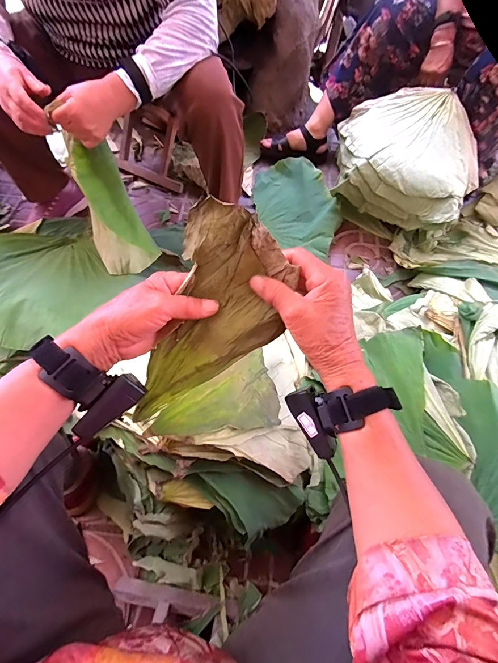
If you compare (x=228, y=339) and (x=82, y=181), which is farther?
(x=82, y=181)

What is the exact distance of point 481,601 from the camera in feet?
0.711

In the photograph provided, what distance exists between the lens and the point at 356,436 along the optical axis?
0.907ft

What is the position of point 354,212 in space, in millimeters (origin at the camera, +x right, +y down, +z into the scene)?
(322, -364, 1011)

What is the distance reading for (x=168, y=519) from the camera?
0.512 meters

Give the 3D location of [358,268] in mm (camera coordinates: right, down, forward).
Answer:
(314, -179, 943)

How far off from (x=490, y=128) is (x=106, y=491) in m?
1.284

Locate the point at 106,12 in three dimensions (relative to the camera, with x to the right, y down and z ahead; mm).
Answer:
(-259, -580, 600)

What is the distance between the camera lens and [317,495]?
57.0 centimetres

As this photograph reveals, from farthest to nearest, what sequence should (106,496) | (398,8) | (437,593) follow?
(398,8)
(106,496)
(437,593)

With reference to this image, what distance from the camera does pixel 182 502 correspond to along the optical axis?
19.66 inches

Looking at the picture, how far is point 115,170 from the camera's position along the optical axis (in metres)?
0.639

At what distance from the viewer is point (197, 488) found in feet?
1.679

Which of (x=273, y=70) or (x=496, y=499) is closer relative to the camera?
(x=496, y=499)

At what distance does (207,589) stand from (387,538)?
529 millimetres

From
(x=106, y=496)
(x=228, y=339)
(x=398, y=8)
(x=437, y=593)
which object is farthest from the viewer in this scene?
(x=398, y=8)

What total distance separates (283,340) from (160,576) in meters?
0.512

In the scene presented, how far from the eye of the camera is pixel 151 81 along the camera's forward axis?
1.842 feet

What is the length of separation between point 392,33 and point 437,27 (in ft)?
0.390

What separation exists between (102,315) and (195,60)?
0.549m

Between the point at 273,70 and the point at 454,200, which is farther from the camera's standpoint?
the point at 273,70

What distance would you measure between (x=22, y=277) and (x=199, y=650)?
2.533ft

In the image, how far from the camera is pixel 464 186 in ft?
2.734
